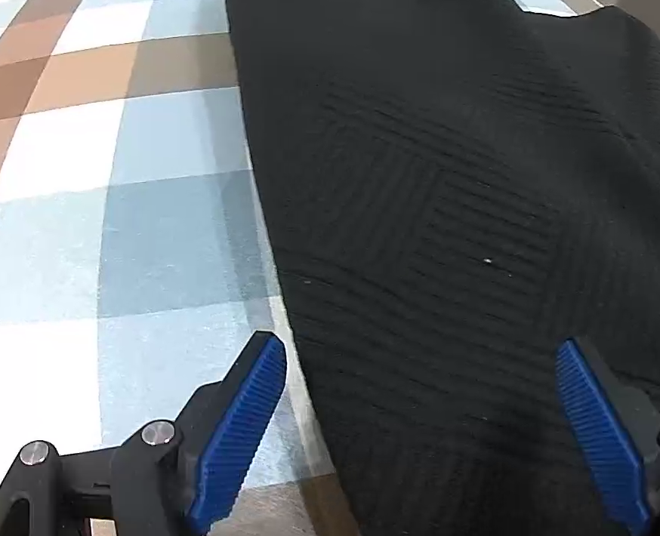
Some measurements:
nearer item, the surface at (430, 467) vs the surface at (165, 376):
surface at (430, 467)
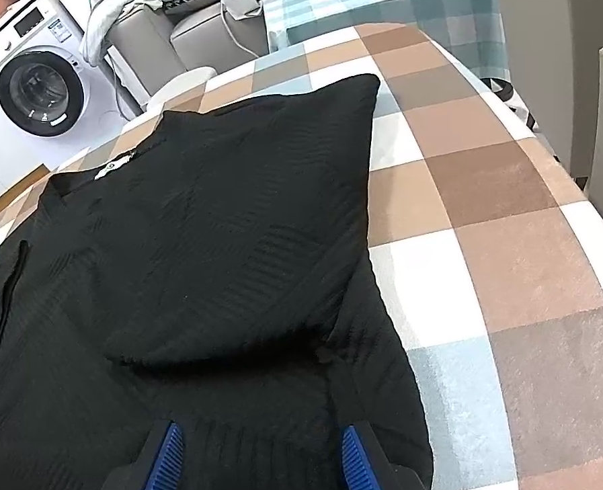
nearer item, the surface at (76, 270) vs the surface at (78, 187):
surface at (76, 270)
